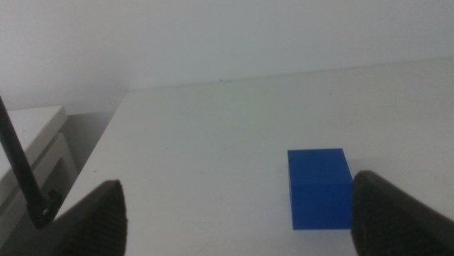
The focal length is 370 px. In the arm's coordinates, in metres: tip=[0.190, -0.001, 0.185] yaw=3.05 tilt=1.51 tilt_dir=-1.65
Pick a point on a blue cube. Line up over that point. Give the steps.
Blue cube: pixel (320, 188)
Where the gripper would land: below the picture
Gap right in the picture ≈ 0.055 m
Gap up in the picture ≈ 0.152 m
Picture right, in the arm's axes = (cos(yaw), sin(yaw)) = (cos(3.05), sin(3.05)) = (-0.996, 0.091)
Picture up, in the arm's axes = (-sin(yaw), cos(yaw)) = (-0.091, -0.996)
Move = gap right * picture right + gap up * picture up = 0.055 * (-0.996, 0.091) + 0.152 * (-0.091, -0.996) = (-0.069, -0.146) m
Goal = tip + move = (0.190, -0.001) + (-0.069, -0.146) = (0.121, -0.147) m
Length of the move = sqrt((-0.069)^2 + (-0.146)^2) = 0.161 m
Lined up to begin with (within 0.02 m)? 0.161 >= 0.02, so no
